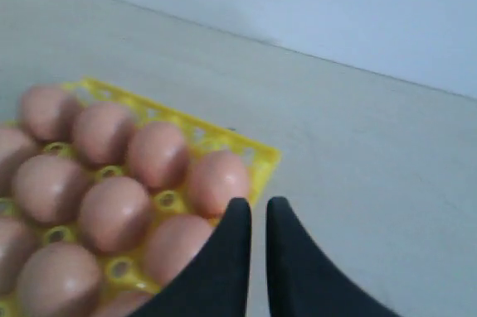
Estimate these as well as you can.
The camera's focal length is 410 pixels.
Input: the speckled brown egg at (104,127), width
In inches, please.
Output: Around 1.7 inches.
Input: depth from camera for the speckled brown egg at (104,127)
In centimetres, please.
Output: Around 28.3 centimetres.
